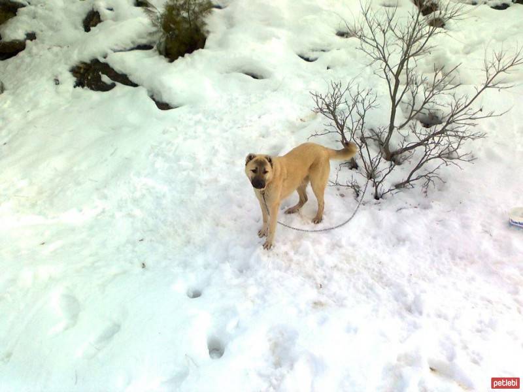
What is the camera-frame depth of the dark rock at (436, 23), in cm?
660.5
